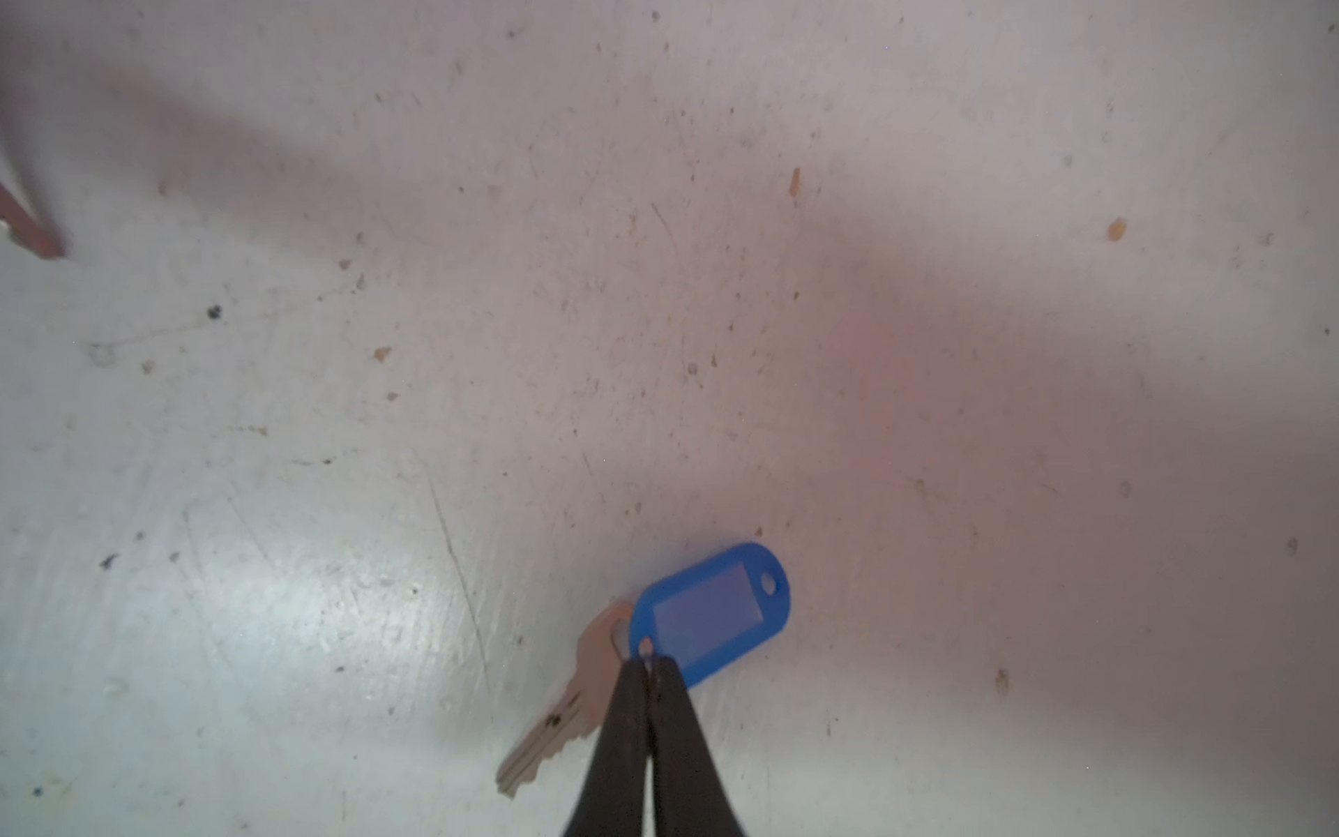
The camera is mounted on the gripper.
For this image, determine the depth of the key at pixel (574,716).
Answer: The camera sees the key at pixel (574,716) at a depth of 118 mm.
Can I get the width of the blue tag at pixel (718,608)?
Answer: For the blue tag at pixel (718,608), the width is 24 mm.
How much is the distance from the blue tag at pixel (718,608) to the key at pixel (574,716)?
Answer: The direct distance between the blue tag at pixel (718,608) and the key at pixel (574,716) works out to 45 mm.
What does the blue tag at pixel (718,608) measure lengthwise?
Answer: Tip to tip, the blue tag at pixel (718,608) measures about 40 mm.
